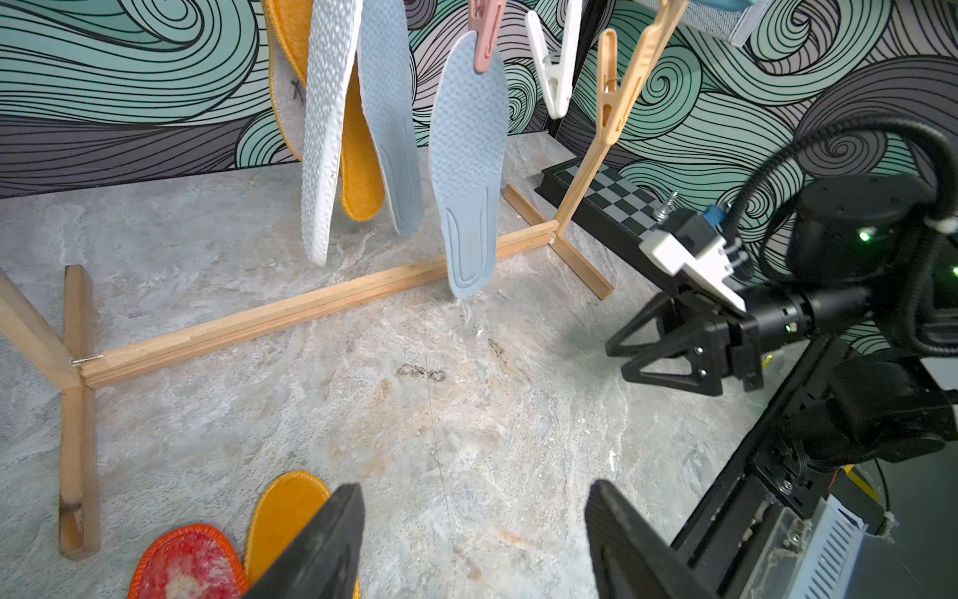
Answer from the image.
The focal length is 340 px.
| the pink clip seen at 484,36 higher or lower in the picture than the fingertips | higher |
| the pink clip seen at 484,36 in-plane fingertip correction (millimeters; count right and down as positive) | (8, -139) |
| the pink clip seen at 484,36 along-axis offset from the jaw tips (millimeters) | 224 |
